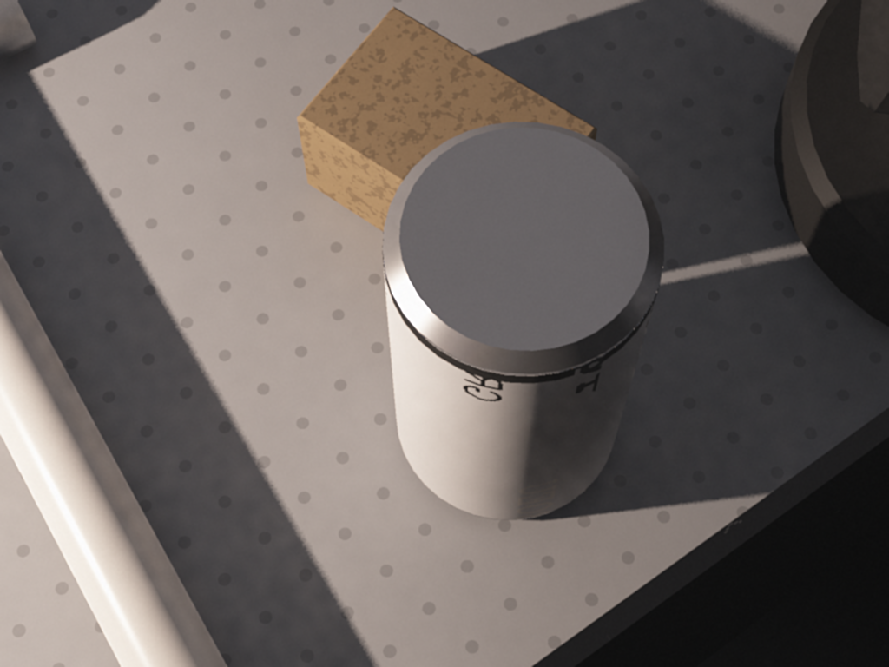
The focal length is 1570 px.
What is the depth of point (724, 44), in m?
0.530
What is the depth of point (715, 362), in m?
0.484
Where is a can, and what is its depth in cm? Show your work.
Position in the image: (516, 313)
Endpoints: (389, 331), (652, 309)
Size in pixels = √((652 − 389)² + (331 − 309)²) = 264 px
True size ≈ 6.6 cm
Distance = focal length × true size ÷ size in pixels = 1570 × 6.6 ÷ 264 = 39.2 cm
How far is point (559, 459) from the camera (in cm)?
41.7
